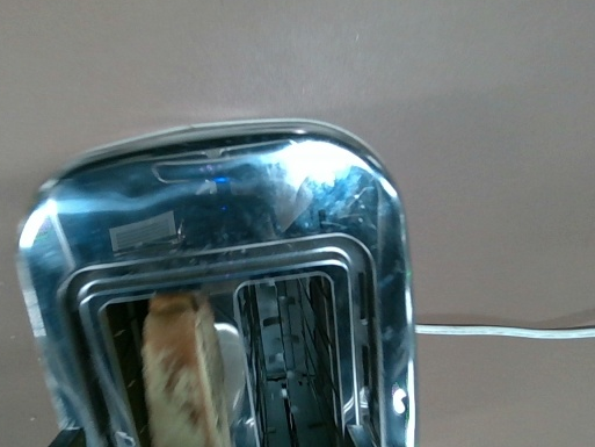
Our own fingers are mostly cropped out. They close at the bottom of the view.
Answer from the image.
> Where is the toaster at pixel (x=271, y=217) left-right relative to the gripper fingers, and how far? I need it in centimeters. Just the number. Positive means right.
+2.0
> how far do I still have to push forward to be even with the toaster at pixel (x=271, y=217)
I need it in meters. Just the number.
0.006
